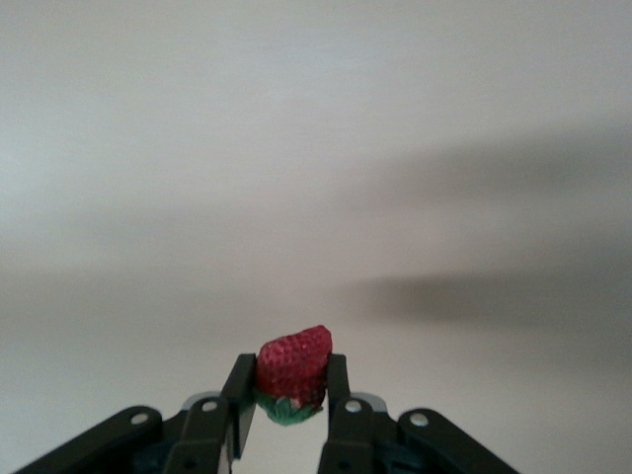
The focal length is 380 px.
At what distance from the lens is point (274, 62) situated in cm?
22.8

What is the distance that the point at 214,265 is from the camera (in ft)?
0.921

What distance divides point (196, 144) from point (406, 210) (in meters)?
0.146

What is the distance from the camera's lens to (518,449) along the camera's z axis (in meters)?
0.260

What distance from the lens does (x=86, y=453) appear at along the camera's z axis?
0.096 metres

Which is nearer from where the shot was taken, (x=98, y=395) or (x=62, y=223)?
(x=62, y=223)

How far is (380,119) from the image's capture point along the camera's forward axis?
0.221 meters

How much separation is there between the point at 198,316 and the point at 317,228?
0.124 m

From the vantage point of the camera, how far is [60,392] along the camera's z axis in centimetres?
37.2

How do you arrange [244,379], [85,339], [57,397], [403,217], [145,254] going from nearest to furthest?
[244,379] → [403,217] → [145,254] → [85,339] → [57,397]

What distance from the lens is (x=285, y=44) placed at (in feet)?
0.732

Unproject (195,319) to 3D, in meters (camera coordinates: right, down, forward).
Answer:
(-0.097, 0.064, 0.300)

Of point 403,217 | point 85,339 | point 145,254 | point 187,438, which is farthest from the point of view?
point 85,339

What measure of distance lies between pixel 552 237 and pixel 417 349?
0.109m

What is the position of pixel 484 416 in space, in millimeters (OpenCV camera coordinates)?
(113, 122, 259)

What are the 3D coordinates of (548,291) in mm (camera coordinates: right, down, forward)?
(136, 32, 224)

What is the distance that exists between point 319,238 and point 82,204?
193 mm

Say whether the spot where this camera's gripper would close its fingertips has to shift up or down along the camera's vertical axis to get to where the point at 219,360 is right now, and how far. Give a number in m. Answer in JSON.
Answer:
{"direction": "down", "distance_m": 0.038}

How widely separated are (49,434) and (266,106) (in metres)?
0.412

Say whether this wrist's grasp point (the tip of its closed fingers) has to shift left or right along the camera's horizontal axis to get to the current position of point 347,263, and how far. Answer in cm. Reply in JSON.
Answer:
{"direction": "right", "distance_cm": 3.0}

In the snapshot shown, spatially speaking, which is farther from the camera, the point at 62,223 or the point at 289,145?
the point at 62,223

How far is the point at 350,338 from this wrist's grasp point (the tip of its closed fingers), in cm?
11.1

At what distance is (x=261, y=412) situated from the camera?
1.006 feet

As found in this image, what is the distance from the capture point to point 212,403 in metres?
0.118

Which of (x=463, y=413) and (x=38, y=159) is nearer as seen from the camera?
(x=463, y=413)

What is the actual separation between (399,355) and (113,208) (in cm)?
23.8

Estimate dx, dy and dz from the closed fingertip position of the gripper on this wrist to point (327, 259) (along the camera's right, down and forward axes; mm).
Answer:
(17, -46, 92)
